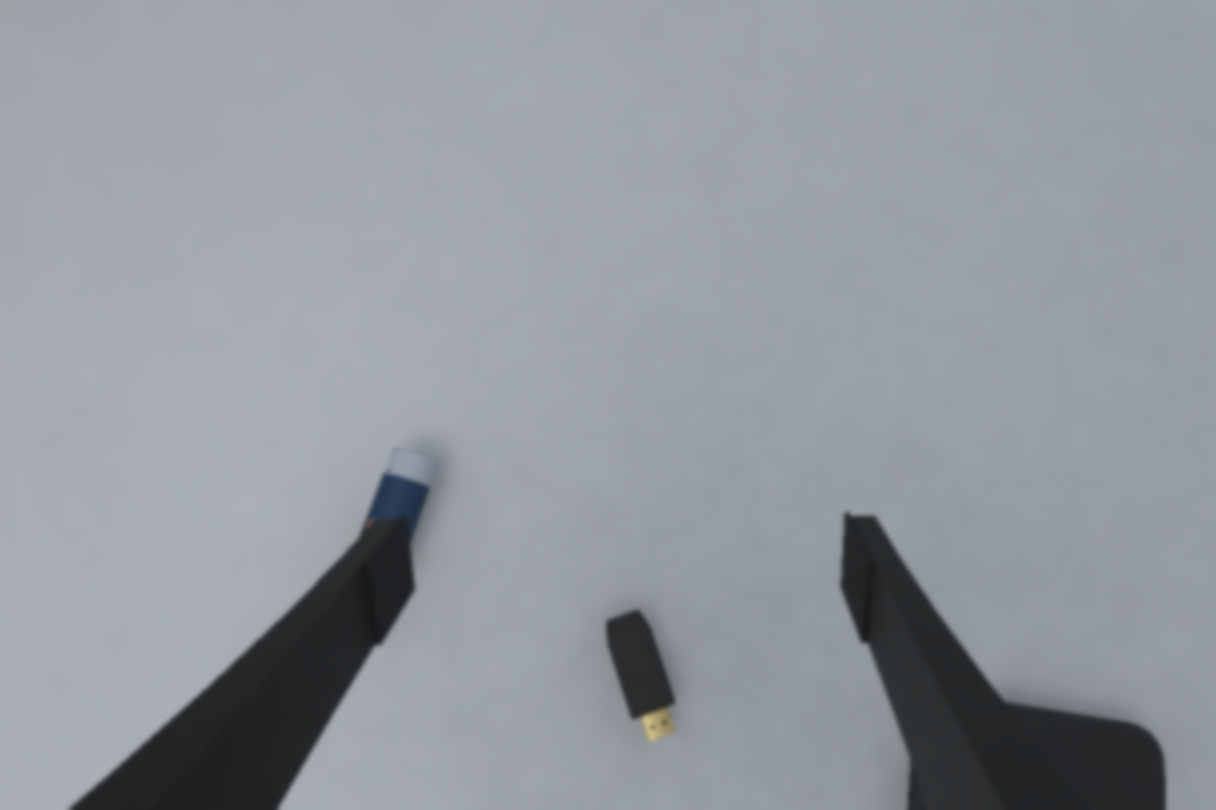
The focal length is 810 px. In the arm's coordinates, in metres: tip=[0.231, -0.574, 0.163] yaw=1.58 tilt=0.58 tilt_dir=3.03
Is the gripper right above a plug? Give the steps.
Plug: at (640, 673)
Where the gripper would land: (622, 588)
Gap right in the picture ≈ 0.006 m
Gap up in the picture ≈ -0.023 m
Picture right, in the arm's axes = (cos(yaw), sin(yaw)) = (cos(1.58), sin(1.58)) = (-0.009, 1.000)
Picture up, in the arm's axes = (-sin(yaw), cos(yaw)) = (-1.000, -0.009)
Move = gap right × picture right + gap up × picture up = 0.006 × (-0.009, 1.000) + (-0.023) × (-1.000, -0.009) = (0.023, 0.006) m
Target = tip + move = (0.231, -0.574) + (0.023, 0.006) = (0.254, -0.568) m
Distance to move = √(0.023² + 0.006²) = 0.024 m
Lined up (within 0.02 m)? 0.024 ≥ 0.02, so no
